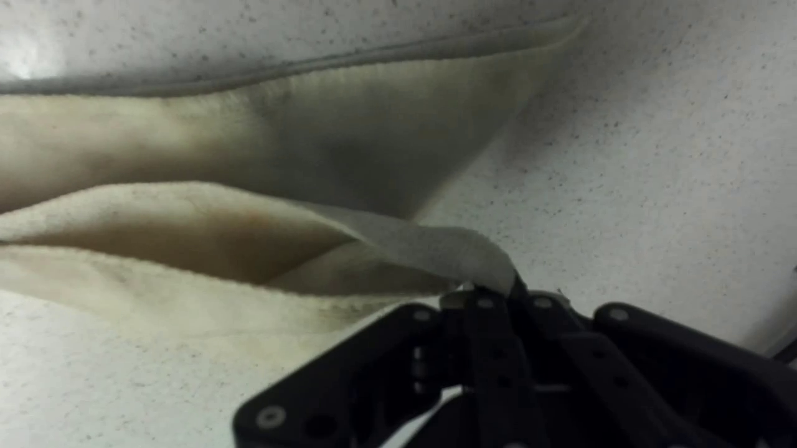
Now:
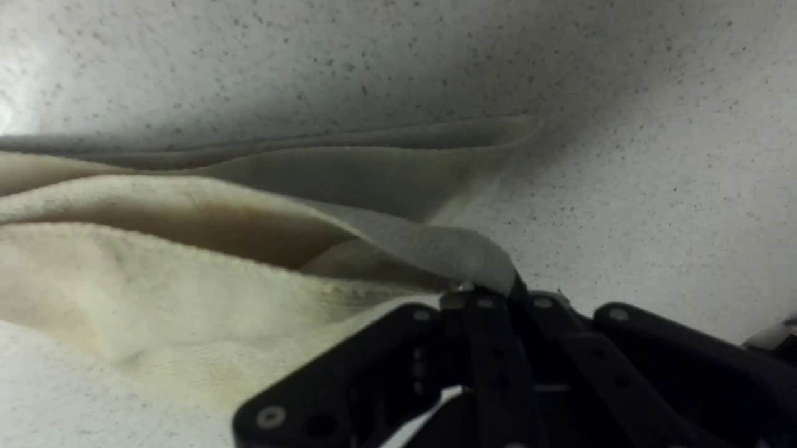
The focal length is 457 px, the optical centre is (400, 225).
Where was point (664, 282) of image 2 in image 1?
[713, 203]
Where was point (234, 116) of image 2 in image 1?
[260, 38]
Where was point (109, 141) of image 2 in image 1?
[137, 74]
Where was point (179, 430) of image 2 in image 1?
[229, 379]
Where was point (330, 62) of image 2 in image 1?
out of view
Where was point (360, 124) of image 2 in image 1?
[391, 40]
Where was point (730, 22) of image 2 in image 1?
out of view
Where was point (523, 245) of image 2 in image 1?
[565, 168]
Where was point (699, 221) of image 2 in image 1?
[751, 132]
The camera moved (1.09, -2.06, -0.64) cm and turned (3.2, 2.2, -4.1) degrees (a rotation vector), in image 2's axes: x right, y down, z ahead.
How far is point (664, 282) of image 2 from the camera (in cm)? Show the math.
Match in image 1: (713, 203)
Lens distortion: small
Corrected for the turn = (713, 203) rotated by (-3.2, -2.2, 4.1) degrees = (688, 250)
Shift in y = 250 − 282 = -32 px
Pixels from centre = 250 − 225 = 25 px
Depth = (focal length × move down − pixels from centre × move ahead) / shift = (457 × (-2.06) − 25 × (-0.64)) / (-32) = (-941.42 − (-16)) / (-32) = -925.42 / (-32) = 28.9 cm
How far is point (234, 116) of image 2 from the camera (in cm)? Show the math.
Match in image 1: (260, 38)
Lens distortion: small
Corrected for the turn = (260, 38) rotated by (-3.2, -2.2, 4.1) degrees = (257, 55)
Shift in y = 55 − 116 = -61 px
Pixels from centre = 55 − 225 = -170 px
Depth = (focal length × move down − pixels from centre × move ahead) / shift = (457 × (-2.06) − (-170) × (-0.64)) / (-61) = (-941.42 − 108.8) / (-61) = -1050.22 / (-61) = 17.2 cm
